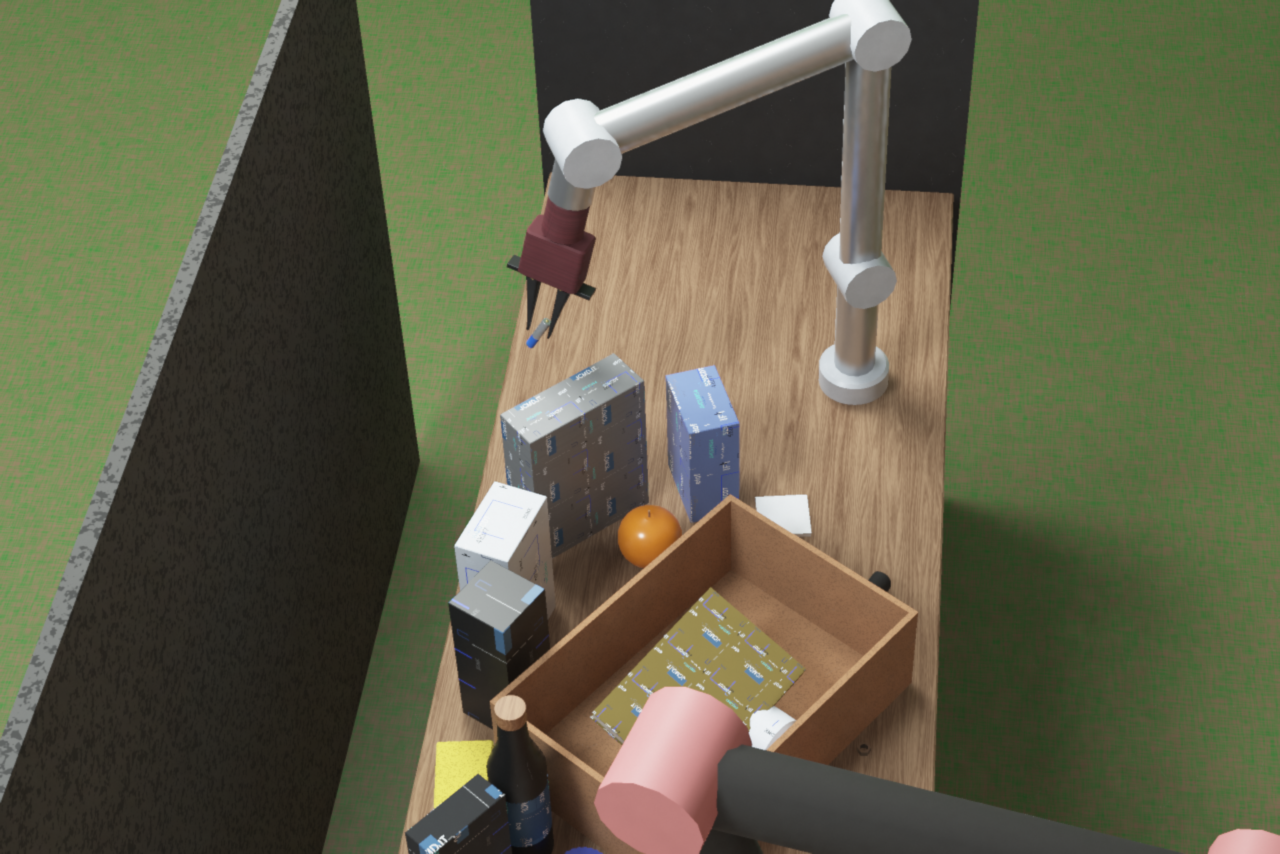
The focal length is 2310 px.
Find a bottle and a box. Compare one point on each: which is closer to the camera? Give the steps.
Bottle: pixel (521, 779), depth ~ 226.2 cm
Box: pixel (581, 450), depth ~ 257.3 cm
Comparison: 226.2 < 257.3
Answer: bottle
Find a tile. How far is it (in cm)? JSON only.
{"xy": [787, 512], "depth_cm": 269.2}
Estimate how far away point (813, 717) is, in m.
2.351
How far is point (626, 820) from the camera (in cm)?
190.7
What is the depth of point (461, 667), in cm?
244.5
